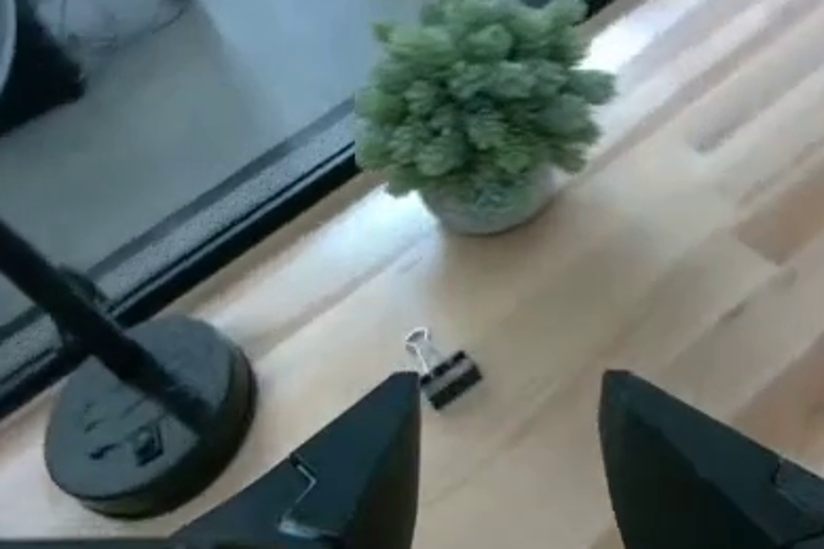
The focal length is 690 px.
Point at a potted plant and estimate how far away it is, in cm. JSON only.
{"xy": [478, 100], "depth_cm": 36.5}
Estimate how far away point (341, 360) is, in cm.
42.3
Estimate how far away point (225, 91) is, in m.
2.397
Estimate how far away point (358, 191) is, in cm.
51.7
